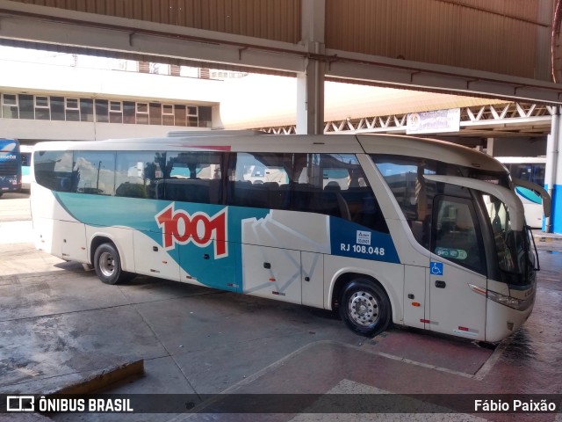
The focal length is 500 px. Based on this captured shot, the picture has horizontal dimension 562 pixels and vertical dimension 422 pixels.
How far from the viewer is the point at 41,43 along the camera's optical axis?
9.12m

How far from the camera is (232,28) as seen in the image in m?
10.3

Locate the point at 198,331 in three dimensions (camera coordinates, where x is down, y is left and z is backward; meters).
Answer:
(1.86, 1.26, -7.66)

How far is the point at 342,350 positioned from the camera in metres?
6.55

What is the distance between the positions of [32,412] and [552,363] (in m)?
5.88

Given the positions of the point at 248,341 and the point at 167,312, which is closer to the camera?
the point at 248,341

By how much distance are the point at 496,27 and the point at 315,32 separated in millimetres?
6369

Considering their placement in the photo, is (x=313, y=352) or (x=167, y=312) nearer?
(x=313, y=352)

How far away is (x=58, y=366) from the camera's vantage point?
6227mm

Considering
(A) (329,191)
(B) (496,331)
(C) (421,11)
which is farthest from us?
(C) (421,11)

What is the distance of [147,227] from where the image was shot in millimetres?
9820

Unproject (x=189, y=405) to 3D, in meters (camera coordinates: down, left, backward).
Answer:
(2.08, 0.98, -5.32)

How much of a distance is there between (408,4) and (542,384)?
9.90 m

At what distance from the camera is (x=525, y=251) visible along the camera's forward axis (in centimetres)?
647

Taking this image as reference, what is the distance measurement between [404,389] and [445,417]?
65 cm

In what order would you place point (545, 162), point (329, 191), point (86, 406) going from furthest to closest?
point (545, 162) > point (329, 191) > point (86, 406)

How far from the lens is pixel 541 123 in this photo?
1883 cm

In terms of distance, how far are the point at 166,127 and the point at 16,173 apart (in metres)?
12.1

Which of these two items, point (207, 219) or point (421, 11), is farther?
point (421, 11)

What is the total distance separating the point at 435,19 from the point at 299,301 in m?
8.94

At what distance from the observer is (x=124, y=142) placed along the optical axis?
33.5ft

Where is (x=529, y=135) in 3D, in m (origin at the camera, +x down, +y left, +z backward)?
(-3.83, -12.71, -25.44)

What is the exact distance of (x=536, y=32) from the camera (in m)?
15.3
